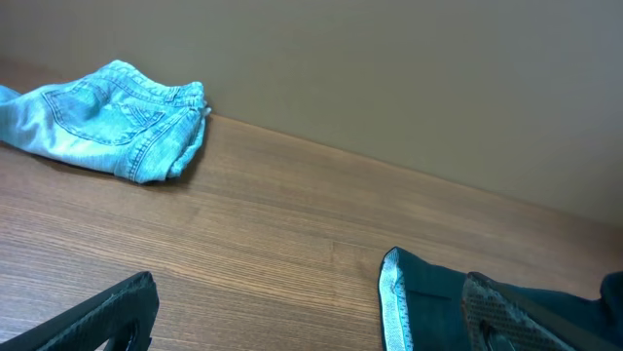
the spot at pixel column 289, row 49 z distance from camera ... 53.0 cm
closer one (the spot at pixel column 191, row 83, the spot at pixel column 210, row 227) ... the spot at pixel column 210, row 227
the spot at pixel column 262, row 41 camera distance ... 52.4 cm
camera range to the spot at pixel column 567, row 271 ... 49.4 cm
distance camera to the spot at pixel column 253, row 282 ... 30.2 cm
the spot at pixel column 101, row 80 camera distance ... 46.9 cm
